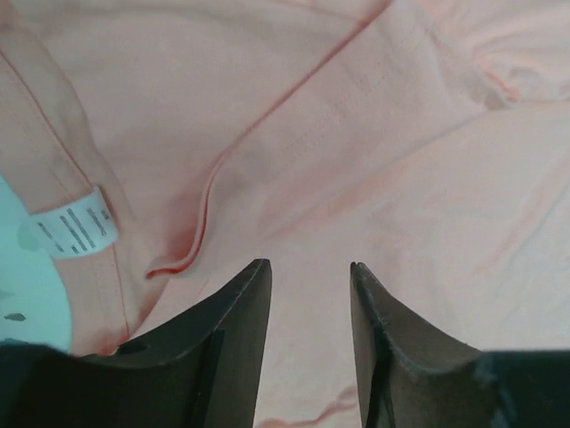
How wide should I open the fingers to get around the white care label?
~0.034 m
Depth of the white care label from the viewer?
~0.175 m
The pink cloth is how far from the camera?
~0.220 m
